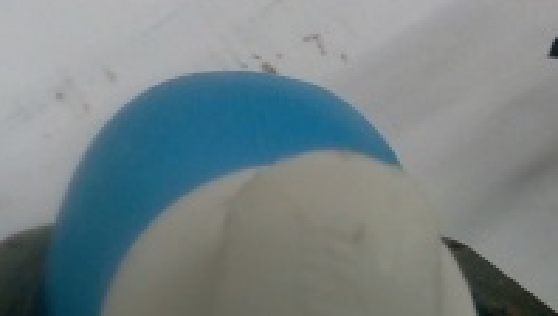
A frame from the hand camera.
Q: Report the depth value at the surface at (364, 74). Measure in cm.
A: About 38.4 centimeters
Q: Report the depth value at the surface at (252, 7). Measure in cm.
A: About 38.0 centimeters
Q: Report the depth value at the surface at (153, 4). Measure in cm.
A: About 37.0 centimeters
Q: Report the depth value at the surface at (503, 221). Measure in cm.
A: About 38.2 centimeters
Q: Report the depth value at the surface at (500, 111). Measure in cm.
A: About 39.5 centimeters
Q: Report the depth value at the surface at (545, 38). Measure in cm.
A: About 40.8 centimeters
